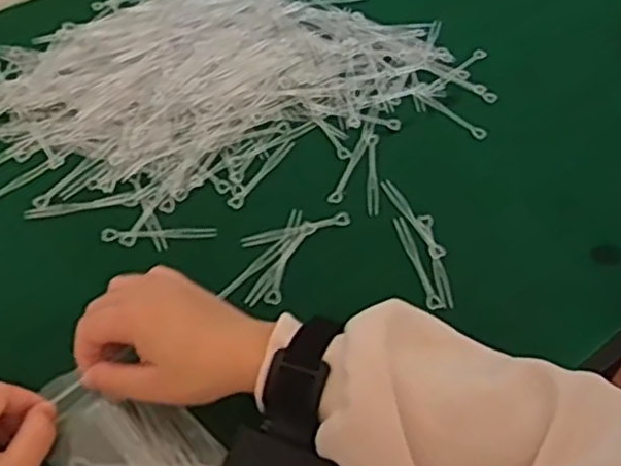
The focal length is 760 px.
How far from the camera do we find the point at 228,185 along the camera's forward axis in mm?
619

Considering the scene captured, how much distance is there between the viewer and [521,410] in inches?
16.98

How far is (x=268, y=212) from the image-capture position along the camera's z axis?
1.973 feet

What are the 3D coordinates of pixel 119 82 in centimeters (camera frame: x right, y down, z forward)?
(-16.4, -13.0, 66.4)

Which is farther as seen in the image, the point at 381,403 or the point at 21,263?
the point at 21,263

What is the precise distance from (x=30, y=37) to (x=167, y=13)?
0.130 meters

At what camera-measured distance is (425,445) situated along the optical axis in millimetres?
432

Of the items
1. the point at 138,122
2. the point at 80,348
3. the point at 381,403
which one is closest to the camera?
the point at 381,403

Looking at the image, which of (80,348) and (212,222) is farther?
(212,222)

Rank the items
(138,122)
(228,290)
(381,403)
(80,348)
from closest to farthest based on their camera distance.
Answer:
(381,403) → (80,348) → (228,290) → (138,122)

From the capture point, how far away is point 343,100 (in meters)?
0.669

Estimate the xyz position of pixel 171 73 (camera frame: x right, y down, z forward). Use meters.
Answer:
(-0.121, -0.139, 0.668)

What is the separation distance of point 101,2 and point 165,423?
1.478 feet

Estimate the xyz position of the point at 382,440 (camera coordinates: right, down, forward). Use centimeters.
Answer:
(4.1, 11.7, 42.6)

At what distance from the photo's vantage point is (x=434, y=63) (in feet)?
2.305

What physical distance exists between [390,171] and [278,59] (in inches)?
5.97

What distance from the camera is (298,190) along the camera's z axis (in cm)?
61.5

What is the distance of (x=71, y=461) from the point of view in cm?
46.7

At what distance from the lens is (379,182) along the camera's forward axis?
0.619 metres

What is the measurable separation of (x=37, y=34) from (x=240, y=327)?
402mm

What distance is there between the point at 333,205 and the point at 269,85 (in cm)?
13.3

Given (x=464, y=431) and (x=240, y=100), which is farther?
(x=240, y=100)

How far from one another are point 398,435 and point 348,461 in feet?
0.105
